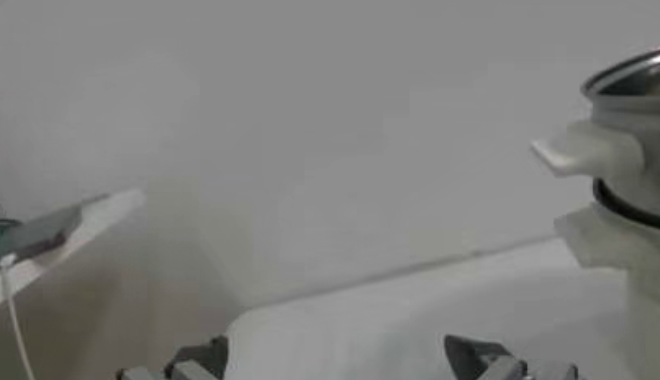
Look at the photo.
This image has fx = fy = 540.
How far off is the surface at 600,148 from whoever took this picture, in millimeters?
313
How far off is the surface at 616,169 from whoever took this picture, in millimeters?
308
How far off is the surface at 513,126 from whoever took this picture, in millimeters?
662
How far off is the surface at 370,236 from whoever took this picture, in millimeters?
714
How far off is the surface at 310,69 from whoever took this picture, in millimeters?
667
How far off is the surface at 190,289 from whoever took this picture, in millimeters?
760
